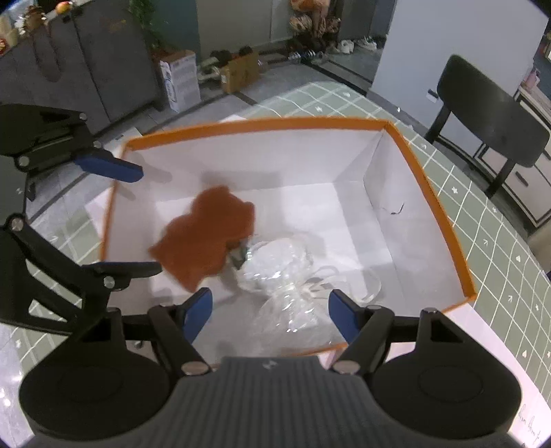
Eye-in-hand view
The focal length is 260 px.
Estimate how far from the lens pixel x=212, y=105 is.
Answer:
158cm.
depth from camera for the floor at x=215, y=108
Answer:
156cm.
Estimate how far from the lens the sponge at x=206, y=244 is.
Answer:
26cm.
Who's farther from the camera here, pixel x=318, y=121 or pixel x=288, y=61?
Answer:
Pixel x=288, y=61.
